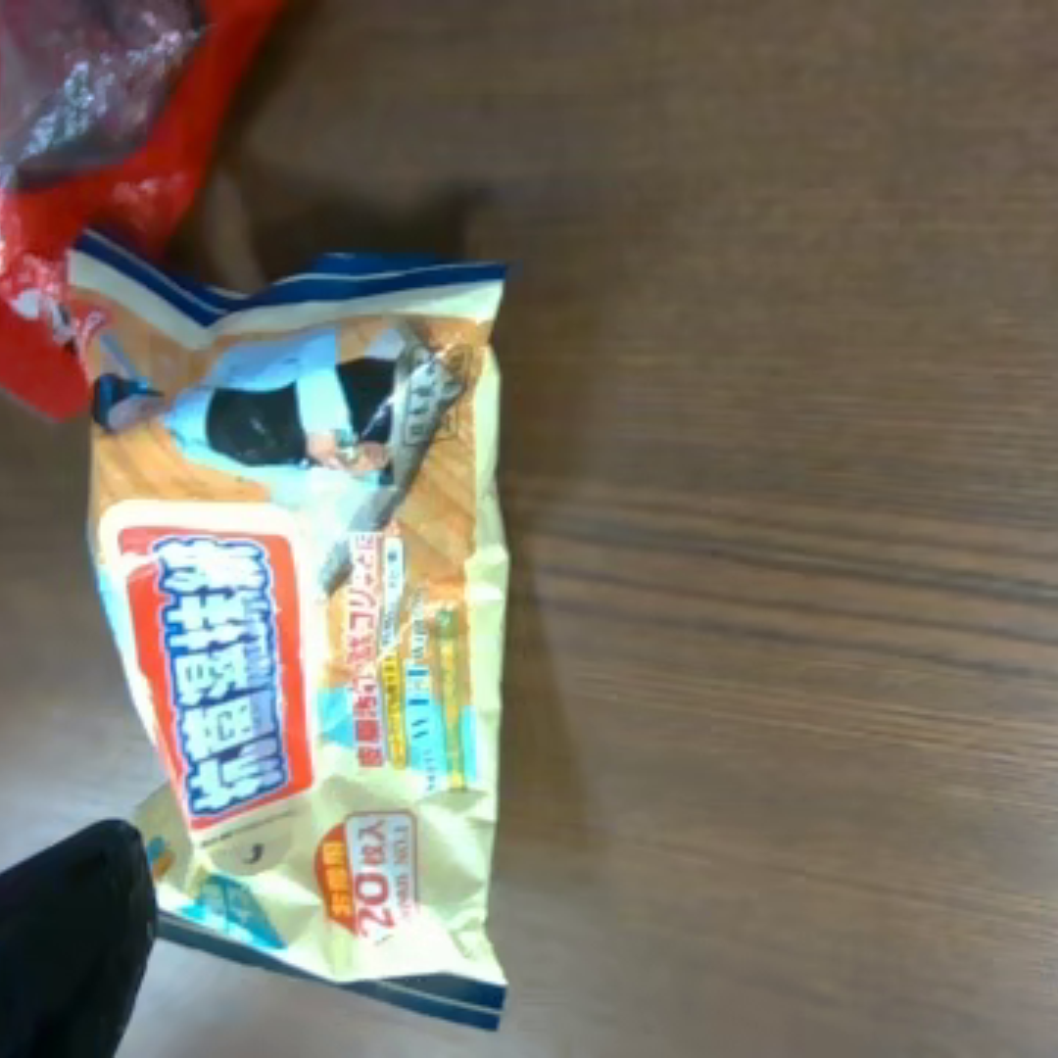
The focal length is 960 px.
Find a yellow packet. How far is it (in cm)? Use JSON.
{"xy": [295, 504], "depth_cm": 23.1}
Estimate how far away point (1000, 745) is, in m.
0.24
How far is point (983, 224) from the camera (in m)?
0.21
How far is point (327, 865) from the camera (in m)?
0.26
